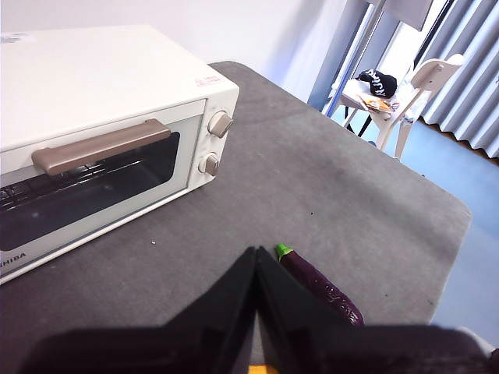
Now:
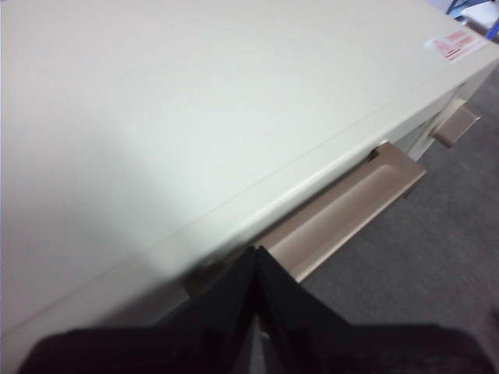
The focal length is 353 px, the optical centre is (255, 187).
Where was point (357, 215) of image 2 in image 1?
[124, 141]
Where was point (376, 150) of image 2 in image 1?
[147, 121]
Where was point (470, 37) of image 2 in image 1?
[219, 79]
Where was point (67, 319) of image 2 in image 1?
out of view
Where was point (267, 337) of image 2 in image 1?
on the gripper
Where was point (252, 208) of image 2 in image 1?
[65, 129]
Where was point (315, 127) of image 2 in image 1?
[108, 106]
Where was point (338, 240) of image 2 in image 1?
[110, 148]
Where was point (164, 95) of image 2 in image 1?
[31, 90]
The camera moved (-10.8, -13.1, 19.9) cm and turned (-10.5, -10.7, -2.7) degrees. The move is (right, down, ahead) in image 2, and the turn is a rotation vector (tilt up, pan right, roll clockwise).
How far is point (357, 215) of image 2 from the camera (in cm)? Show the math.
Match in image 1: (124, 141)
Lens distortion: small
Corrected for the turn = (124, 141) rotated by (10.5, 10.7, 2.7) degrees = (195, 72)
Disparity in x = 195 − 357 = -162 px
Pixels from centre = 195 − 255 = -60 px
Depth = (focal length × move right − pixels from centre × move ahead) ÷ disparity = (353 × (-10.8) − (-60) × 19.9) ÷ (-162) = (-3812.4 − (-1194)) ÷ (-162) = -2618.4 ÷ (-162) = 16.2 cm
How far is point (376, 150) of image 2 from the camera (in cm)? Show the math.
Match in image 1: (147, 121)
Lens distortion: small
Corrected for the turn = (147, 121) rotated by (10.5, 10.7, 2.7) degrees = (217, 51)
Disparity in x = 217 − 376 = -159 px
Pixels from centre = 217 − 255 = -38 px
Depth = (focal length × move right − pixels from centre × move ahead) ÷ disparity = (353 × (-10.8) − (-38) × 19.9) ÷ (-159) = (-3812.4 − (-756.2)) ÷ (-159) = -3056.2 ÷ (-159) = 19.2 cm
